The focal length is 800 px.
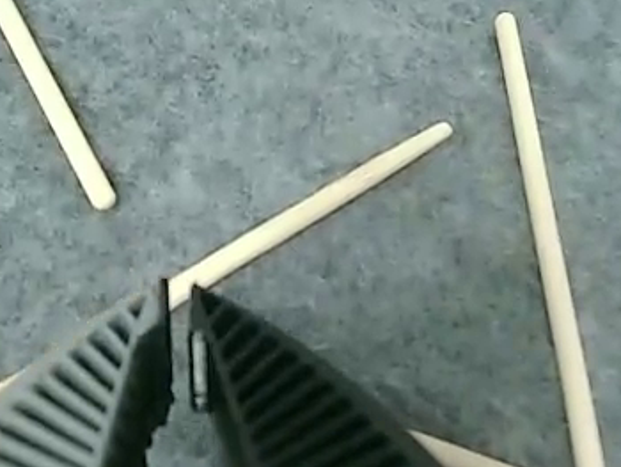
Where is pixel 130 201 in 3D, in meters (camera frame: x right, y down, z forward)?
(-0.039, -0.007, 0.171)

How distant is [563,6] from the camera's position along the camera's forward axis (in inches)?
8.50

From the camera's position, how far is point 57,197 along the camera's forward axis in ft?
0.55

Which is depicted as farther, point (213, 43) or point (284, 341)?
point (213, 43)

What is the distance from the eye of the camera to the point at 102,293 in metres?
0.16

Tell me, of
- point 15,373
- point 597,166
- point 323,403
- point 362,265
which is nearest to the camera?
point 323,403

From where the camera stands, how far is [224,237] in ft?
0.56

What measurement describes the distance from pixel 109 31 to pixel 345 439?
0.12m

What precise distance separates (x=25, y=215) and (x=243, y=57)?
63 millimetres

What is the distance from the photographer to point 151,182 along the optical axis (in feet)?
0.57

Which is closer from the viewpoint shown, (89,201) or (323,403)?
(323,403)

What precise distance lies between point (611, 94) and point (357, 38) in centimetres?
6.6

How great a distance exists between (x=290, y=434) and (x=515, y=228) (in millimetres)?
105

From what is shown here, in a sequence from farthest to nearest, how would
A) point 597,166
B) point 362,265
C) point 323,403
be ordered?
1. point 597,166
2. point 362,265
3. point 323,403

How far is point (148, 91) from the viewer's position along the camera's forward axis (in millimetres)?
181

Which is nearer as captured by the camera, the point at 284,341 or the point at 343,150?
the point at 284,341

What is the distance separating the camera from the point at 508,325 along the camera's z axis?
0.18 meters

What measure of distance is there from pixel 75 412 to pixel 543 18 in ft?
0.54

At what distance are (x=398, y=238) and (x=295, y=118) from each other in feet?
0.12

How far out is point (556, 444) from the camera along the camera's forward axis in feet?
0.56

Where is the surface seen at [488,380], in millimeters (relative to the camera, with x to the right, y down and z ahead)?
(37, 31, 172)

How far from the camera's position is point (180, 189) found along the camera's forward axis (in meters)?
0.17

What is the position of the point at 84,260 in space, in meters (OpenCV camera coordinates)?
(-0.047, 0.006, 0.164)
